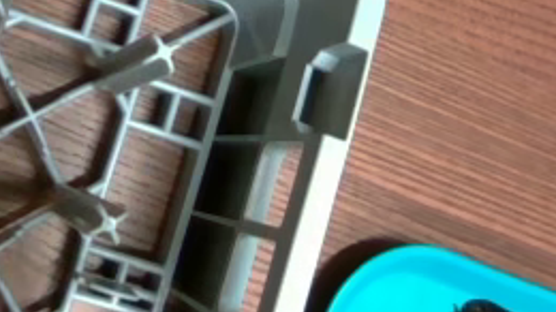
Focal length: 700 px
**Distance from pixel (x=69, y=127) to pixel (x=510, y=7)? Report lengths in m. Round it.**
Somewhere around 0.23 m.

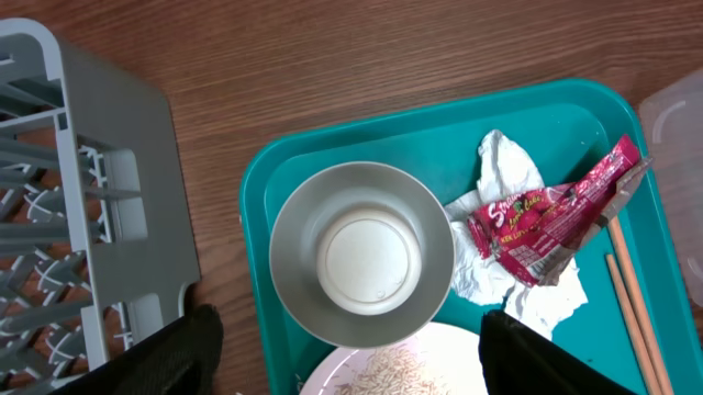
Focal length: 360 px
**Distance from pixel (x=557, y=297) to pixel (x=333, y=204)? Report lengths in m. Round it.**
Somewhere around 0.17 m.

